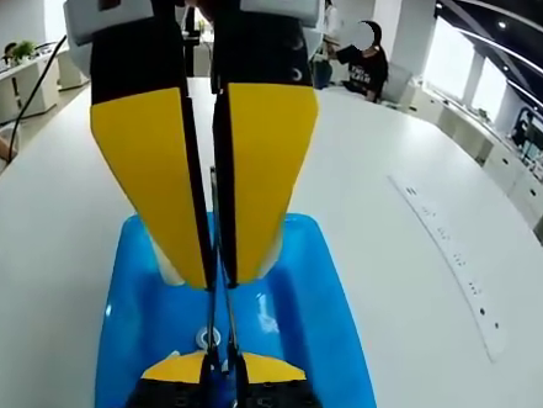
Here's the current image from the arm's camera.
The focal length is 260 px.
The segment joining the surface at x=54, y=407 and the surface at x=139, y=106 has a length of 17.2 cm.
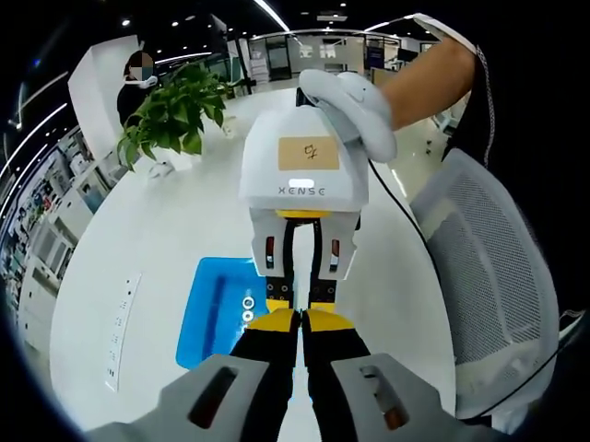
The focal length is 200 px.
The segment joining the surface at x=383, y=73 and the container @ x=207, y=314 has a length of 547.9 cm.
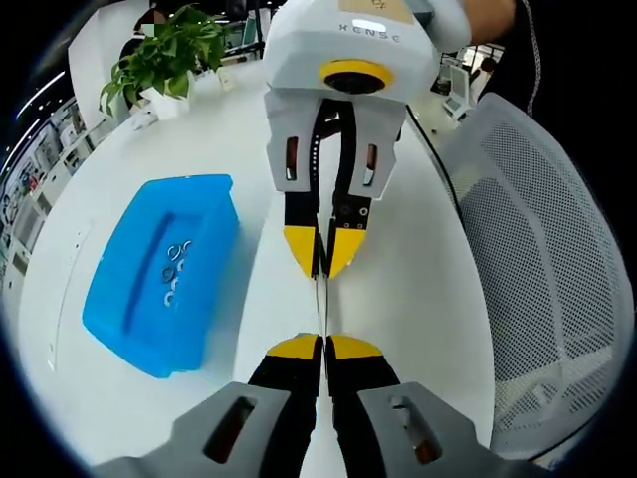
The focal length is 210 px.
The segment joining the tweezers @ x=320, y=300 and the surface at x=230, y=344 has a length of 8.1 cm.
